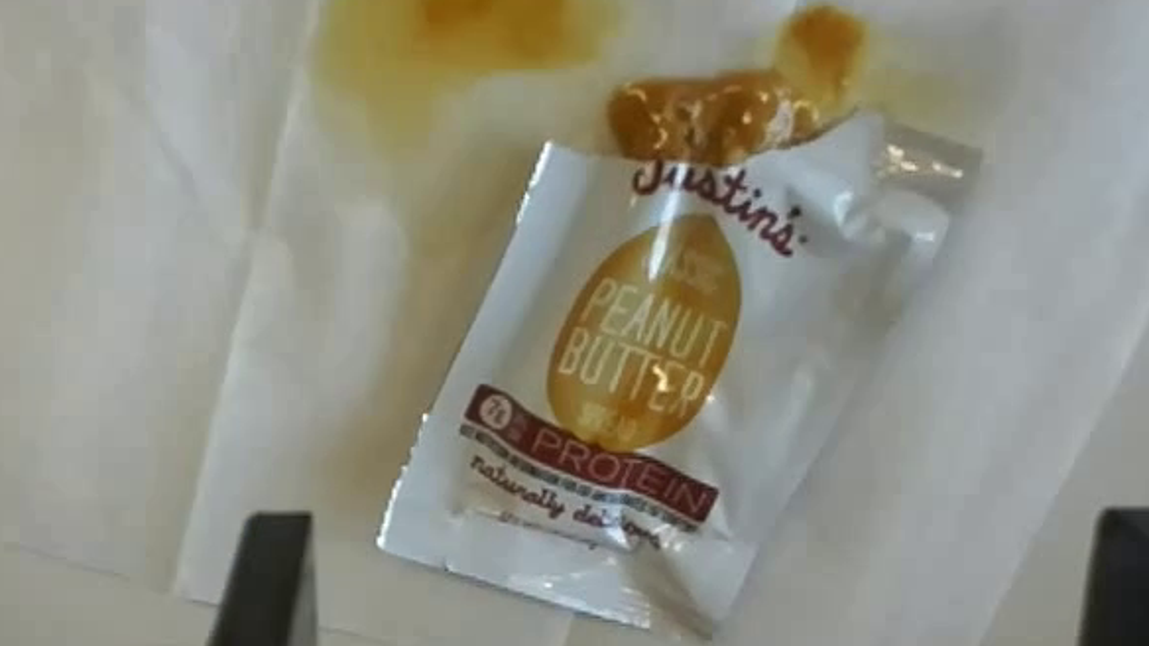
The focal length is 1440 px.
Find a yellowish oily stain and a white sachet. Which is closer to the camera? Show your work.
Yellowish oily stain: at (449, 2), depth ~ 26.0 cm
White sachet: at (626, 509), depth ~ 28.7 cm
Depths: 26.0 < 28.7
Closer to the camera: yellowish oily stain
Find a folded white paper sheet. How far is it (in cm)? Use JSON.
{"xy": [56, 253], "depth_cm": 28.8}
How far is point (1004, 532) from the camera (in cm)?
29.1
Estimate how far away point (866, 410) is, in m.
0.283
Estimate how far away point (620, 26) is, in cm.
25.9
